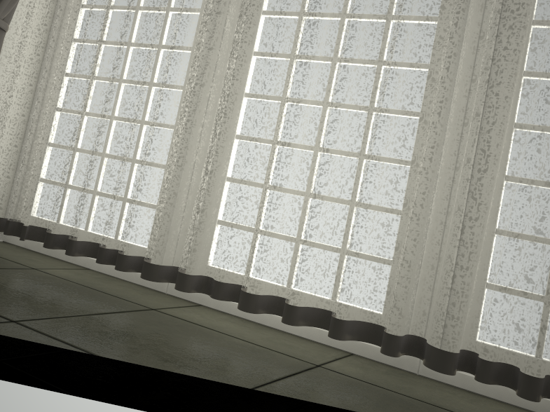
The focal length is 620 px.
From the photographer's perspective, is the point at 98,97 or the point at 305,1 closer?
the point at 305,1

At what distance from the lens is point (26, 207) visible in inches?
96.0

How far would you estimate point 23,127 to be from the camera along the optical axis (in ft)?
8.10

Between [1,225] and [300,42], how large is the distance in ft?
4.73

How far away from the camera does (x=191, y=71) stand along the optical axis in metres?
2.09

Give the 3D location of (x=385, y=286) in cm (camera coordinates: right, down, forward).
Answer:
(32, 23, 181)

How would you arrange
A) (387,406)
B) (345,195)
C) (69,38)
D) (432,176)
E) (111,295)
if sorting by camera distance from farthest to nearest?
(69,38)
(111,295)
(345,195)
(432,176)
(387,406)

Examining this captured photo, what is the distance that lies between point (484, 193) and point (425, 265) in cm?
27

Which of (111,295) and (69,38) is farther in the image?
(69,38)

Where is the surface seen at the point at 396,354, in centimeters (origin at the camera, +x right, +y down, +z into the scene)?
(32, 39, 170)

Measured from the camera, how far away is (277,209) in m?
1.89

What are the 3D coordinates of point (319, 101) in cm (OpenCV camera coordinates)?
(14, -33, 194)

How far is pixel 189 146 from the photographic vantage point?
207cm

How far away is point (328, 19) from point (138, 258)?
104cm

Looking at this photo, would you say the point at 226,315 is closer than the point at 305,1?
No

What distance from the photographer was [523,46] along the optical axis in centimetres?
162

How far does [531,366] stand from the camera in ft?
5.03

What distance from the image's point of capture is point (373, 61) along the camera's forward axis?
1.88m

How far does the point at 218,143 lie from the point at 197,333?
0.60 m

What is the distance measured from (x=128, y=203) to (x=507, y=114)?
131 cm

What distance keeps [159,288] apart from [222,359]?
0.86 meters

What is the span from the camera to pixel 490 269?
170 centimetres

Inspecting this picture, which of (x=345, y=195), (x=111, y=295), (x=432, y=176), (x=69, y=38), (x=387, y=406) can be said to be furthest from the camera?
(x=69, y=38)
